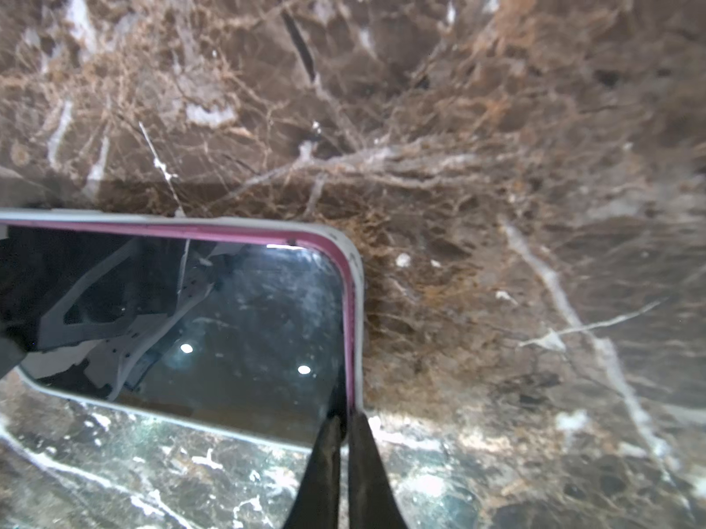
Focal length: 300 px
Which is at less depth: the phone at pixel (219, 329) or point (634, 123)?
point (634, 123)

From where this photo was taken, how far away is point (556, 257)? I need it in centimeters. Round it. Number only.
8

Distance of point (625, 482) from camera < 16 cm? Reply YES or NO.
YES

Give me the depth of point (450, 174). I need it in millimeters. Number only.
77

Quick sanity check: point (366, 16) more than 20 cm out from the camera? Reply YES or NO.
NO

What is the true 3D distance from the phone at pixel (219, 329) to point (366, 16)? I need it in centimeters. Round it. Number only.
9

